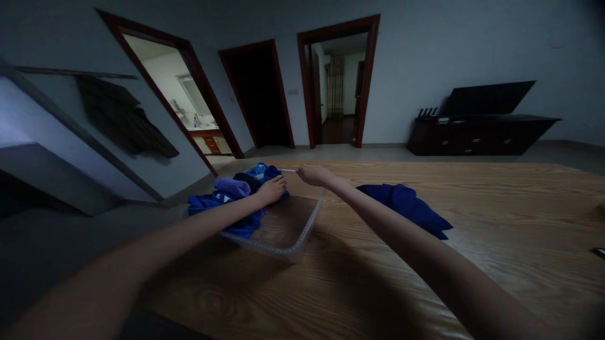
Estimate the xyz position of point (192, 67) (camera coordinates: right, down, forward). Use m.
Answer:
(-1.335, -1.683, 1.805)

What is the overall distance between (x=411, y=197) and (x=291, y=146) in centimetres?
273.5

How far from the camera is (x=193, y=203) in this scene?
1.111 ft

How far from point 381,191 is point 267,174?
37.2 centimetres

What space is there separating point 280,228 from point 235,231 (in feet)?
0.403

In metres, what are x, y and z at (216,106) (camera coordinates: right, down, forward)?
(-1.279, -1.277, 2.227)

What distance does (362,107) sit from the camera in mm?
2165

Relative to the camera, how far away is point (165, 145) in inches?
59.35

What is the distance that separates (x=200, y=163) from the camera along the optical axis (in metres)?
2.071

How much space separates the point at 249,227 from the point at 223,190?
0.149 m

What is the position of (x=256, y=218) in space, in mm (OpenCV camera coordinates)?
(-128, 196, 435)

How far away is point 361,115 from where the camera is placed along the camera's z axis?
2.261 metres

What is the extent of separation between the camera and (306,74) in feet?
6.690

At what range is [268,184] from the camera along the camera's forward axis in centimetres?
46.3

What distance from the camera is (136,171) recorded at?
4.757ft

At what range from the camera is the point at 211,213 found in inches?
11.22

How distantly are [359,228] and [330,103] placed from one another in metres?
6.713
